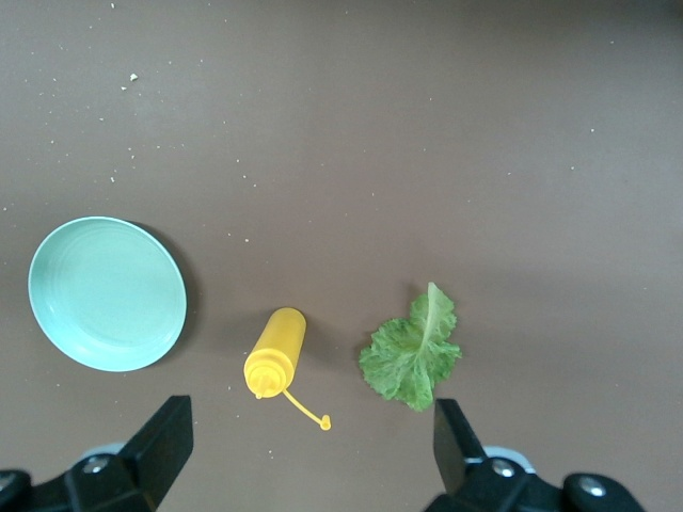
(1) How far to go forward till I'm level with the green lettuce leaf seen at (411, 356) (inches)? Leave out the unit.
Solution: 13
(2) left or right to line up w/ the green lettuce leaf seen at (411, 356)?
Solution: right
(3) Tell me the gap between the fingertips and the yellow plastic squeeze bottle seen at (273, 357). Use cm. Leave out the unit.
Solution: 23
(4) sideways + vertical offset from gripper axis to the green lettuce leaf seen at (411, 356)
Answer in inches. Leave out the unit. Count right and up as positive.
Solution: (4, -4)
